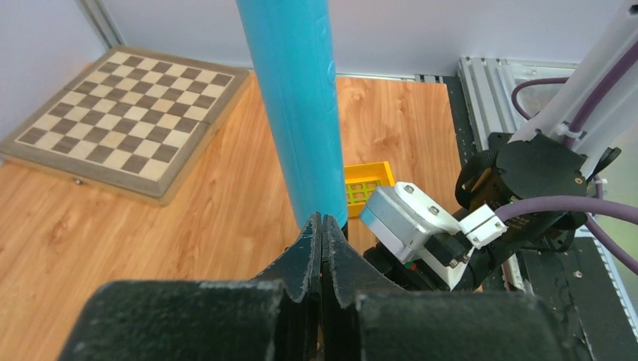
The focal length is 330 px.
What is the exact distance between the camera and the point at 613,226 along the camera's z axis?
43.3 cm

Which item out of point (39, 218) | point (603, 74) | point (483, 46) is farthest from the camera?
point (483, 46)

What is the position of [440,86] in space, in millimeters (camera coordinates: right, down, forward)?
(216, -182, 606)

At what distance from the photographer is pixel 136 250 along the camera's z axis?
418 mm

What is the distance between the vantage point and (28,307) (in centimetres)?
37.7

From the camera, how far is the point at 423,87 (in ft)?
1.98

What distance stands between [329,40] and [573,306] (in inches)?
16.71

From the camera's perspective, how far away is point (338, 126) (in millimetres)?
156

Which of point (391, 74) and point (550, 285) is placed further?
point (391, 74)

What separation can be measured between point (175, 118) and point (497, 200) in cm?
48.0

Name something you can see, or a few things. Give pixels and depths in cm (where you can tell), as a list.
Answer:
- chessboard (120,113): 52.5 cm
- light-blue microphone (295,105): 13.8 cm
- yellow block (367,183)

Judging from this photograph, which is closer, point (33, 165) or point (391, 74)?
point (33, 165)

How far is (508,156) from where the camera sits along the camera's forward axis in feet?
0.72

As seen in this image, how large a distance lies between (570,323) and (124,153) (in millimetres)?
619

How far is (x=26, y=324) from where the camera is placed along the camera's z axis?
366 mm

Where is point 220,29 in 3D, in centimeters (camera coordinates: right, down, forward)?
(-21.1, -31.0, 65.1)

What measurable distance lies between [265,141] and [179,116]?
14.3 centimetres

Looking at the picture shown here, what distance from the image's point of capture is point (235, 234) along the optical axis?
0.43 meters
